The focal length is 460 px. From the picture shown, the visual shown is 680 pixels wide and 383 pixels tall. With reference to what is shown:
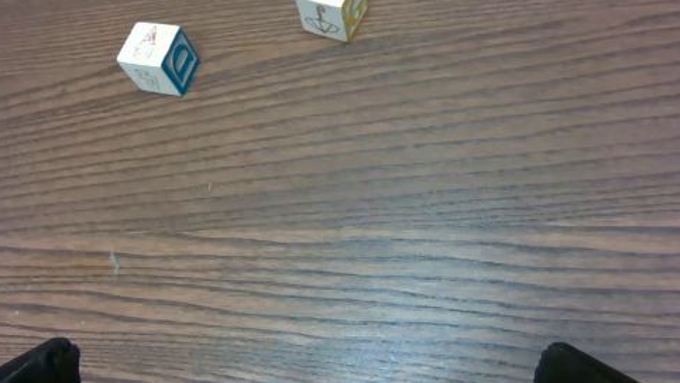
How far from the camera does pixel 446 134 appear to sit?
0.790 feet

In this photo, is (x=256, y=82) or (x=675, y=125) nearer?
(x=675, y=125)

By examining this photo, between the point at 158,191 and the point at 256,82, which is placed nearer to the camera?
the point at 158,191

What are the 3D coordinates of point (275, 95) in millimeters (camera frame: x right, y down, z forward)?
(-38, -56, 268)

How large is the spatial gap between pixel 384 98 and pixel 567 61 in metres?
0.099

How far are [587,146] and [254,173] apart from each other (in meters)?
0.169

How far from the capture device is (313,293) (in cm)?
21.6

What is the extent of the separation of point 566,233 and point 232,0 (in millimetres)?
249

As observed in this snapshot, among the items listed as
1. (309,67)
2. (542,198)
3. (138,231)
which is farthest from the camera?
(309,67)

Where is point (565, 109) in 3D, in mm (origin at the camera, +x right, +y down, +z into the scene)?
(114, -42, 238)

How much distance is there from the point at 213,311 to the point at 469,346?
4.68 inches

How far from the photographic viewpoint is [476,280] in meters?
0.208

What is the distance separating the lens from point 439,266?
21.3cm

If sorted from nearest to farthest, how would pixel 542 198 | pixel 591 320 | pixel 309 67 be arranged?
pixel 591 320 < pixel 542 198 < pixel 309 67

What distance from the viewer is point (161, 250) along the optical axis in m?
0.237

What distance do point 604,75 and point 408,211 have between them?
0.126 metres

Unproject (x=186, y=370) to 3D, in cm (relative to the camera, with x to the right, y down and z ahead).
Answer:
(-7.2, 8.4, 20.9)

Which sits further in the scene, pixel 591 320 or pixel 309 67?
pixel 309 67

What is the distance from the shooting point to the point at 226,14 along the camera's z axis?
302mm

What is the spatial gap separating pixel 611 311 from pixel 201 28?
0.280 meters

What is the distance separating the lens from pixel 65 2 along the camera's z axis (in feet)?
1.092

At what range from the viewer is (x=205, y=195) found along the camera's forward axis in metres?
0.246

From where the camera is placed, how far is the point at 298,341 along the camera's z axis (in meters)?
0.208
